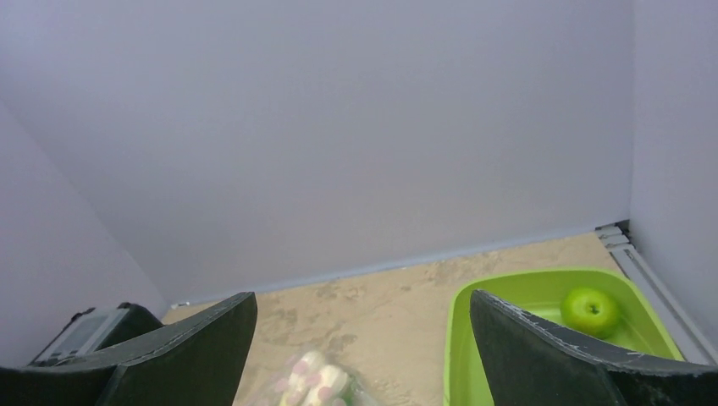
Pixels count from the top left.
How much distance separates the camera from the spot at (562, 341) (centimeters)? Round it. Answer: 9
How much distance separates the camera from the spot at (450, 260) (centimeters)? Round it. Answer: 83
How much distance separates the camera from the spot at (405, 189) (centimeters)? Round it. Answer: 77
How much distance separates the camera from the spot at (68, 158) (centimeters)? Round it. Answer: 84
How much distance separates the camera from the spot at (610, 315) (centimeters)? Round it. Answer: 52
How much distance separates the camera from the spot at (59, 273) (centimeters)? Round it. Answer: 82
